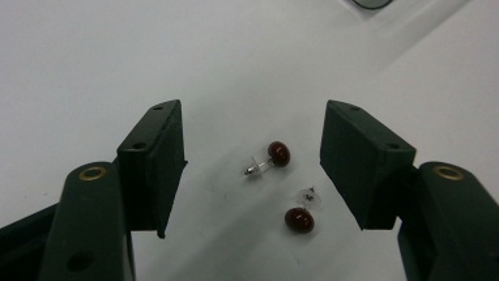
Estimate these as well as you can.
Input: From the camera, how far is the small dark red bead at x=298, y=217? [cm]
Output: 11.1 centimeters
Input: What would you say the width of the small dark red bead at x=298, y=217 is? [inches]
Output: 0.4 inches
